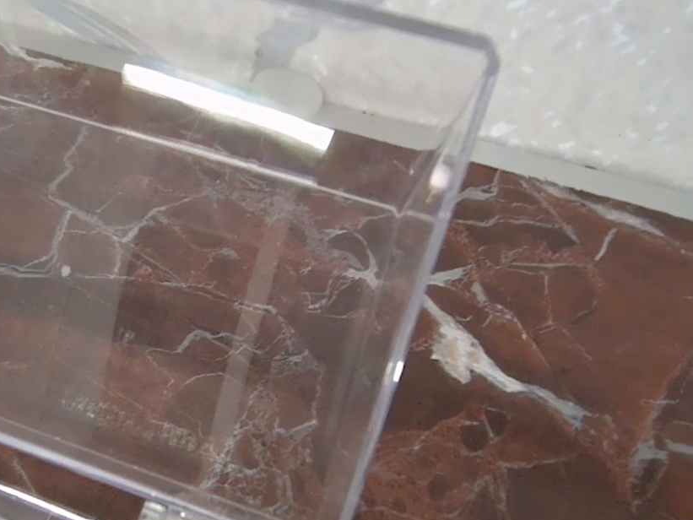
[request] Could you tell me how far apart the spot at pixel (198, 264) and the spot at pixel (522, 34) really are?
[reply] 18.7 cm
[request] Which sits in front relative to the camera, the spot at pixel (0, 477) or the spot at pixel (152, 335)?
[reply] the spot at pixel (0, 477)
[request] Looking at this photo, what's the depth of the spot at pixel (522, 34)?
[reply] 31.6 cm
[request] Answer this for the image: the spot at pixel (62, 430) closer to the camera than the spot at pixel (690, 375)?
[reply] yes
